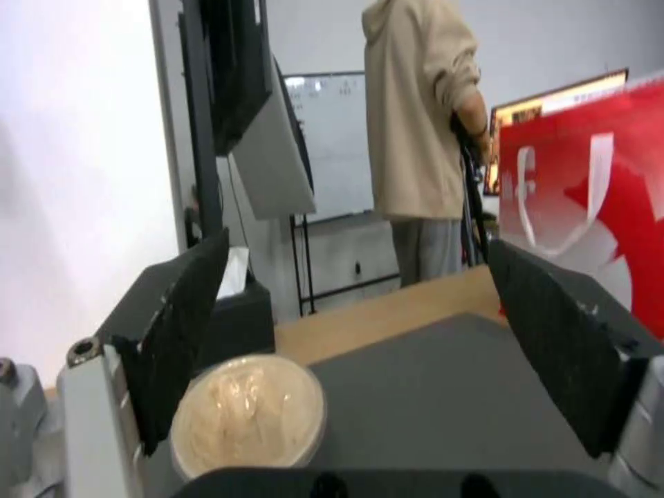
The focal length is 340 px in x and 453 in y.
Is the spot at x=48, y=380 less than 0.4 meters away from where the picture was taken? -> no
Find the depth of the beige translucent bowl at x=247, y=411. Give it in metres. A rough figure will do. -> about 0.42 meters
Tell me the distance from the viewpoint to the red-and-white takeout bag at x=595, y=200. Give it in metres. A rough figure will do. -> about 0.47 meters
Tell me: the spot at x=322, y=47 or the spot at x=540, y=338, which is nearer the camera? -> the spot at x=540, y=338
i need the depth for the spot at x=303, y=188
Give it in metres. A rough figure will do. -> about 1.84 meters
